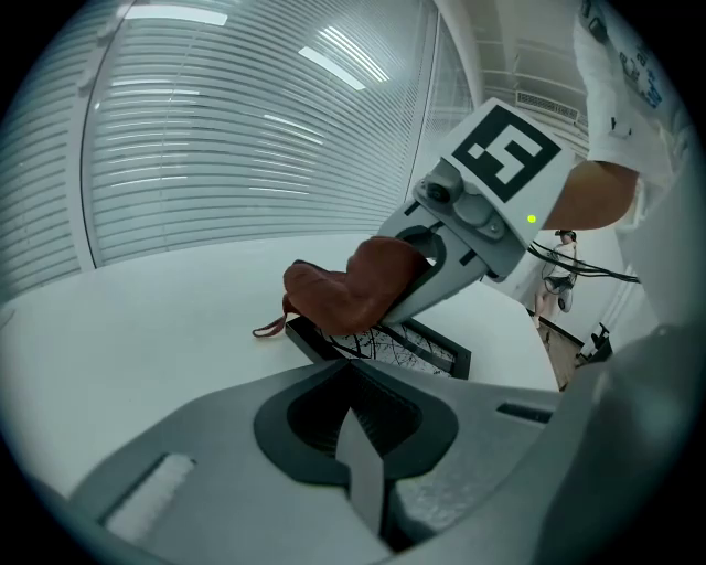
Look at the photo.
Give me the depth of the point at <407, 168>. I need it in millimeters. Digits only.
746

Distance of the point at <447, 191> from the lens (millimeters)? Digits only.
100

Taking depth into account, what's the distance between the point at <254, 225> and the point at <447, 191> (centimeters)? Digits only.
43.8

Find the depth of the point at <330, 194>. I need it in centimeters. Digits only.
52.0

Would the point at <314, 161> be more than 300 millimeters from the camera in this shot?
Yes.

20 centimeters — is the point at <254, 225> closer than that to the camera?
No.

